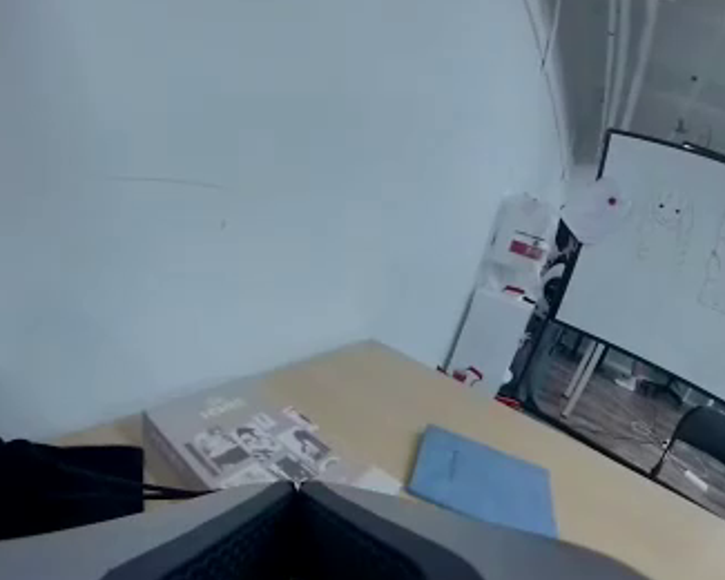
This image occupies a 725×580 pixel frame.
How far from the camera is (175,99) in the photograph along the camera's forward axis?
0.313 meters

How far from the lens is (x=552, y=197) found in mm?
3069

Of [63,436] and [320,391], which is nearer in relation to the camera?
[63,436]

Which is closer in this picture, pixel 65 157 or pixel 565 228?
pixel 65 157

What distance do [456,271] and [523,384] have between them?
30.31 inches

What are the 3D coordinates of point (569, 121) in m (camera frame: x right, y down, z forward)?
(1.956, -1.554, 2.827)

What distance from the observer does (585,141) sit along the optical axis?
11.741ft

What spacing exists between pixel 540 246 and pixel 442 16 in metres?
1.096

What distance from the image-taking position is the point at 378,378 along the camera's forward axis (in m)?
0.648

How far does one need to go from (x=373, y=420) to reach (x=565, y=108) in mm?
3036

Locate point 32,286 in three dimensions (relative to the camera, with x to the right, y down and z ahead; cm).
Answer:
(-32.7, -0.9, 24.2)

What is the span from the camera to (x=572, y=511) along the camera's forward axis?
0.392m

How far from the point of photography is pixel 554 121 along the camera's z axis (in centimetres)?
219.8

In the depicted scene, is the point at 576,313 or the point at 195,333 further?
the point at 576,313

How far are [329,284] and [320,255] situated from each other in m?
0.075

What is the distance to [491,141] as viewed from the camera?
122.0cm

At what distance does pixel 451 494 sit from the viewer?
37.7 cm
